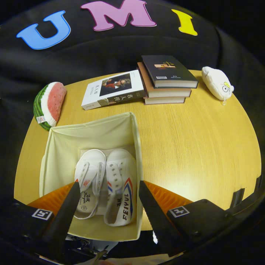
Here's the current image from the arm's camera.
Of the surface at (25, 122) and the single book at (113, 90), the more remote from the camera is the surface at (25, 122).
Looking at the surface at (60, 71) and the surface at (21, 152), the one further back is the surface at (60, 71).
From the viewpoint, the surface at (125, 48) is farther than the surface at (97, 99) by approximately 9.2cm.
A straight line from the single book at (113, 90) to the surface at (60, 71) would be 46.3cm long.
